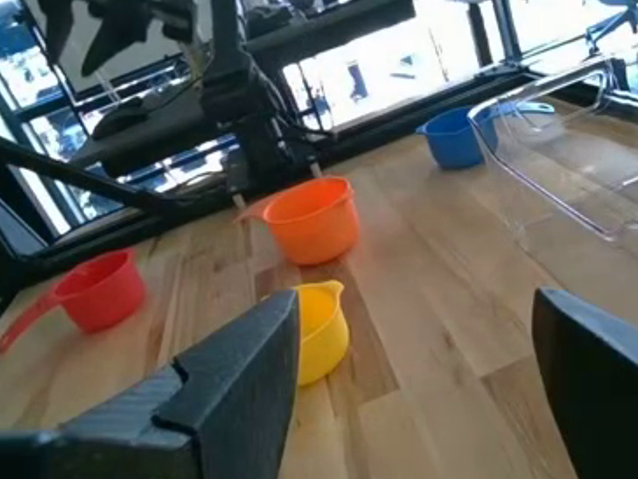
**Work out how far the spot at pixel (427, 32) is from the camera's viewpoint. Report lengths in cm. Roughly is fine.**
Close to 326 centimetres.

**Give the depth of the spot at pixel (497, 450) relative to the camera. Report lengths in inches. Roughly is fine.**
Its depth is about 11 inches.

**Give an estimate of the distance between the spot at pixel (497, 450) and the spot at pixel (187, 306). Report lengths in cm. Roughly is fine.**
approx 35 centimetres

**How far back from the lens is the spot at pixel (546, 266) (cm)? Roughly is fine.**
It's roughly 40 centimetres from the lens.

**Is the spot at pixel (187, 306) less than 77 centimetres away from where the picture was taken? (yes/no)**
yes

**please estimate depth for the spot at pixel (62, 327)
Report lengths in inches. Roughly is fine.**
Looks like 24 inches.

